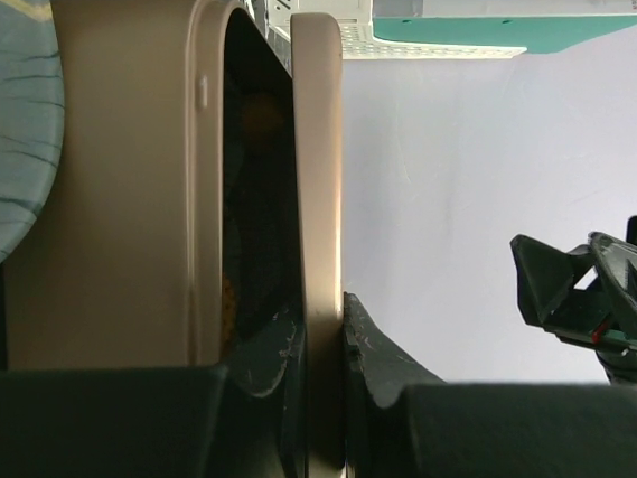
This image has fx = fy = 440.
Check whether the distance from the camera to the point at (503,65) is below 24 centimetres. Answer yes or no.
no
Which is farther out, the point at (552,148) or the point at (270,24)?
the point at (552,148)
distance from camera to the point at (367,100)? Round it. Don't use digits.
sixty-three centimetres
